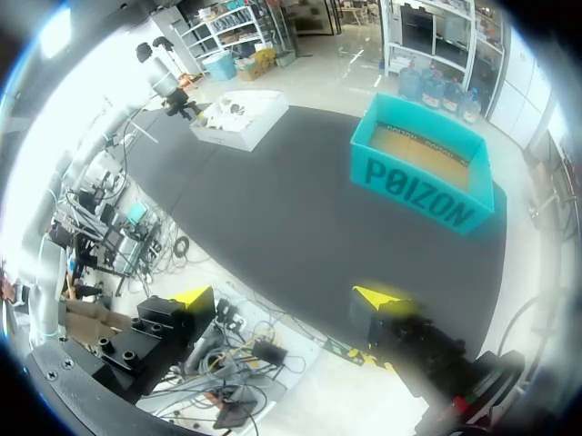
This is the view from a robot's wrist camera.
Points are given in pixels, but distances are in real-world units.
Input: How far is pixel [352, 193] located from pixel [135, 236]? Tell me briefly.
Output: Going straight from pixel [352, 193] to pixel [135, 236] covers 212 cm.
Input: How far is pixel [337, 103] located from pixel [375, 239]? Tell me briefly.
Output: Going straight from pixel [337, 103] to pixel [375, 239] covers 200 cm.
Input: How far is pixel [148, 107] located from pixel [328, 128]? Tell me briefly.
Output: Going straight from pixel [148, 107] to pixel [328, 128] covers 480 cm.
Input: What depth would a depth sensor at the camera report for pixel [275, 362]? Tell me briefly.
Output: Pixel [275, 362] sits 91 cm from the camera.
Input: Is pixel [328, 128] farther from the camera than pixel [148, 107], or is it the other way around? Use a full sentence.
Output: In this photo, of pixel [328, 128] and pixel [148, 107], the more distant one is pixel [148, 107].
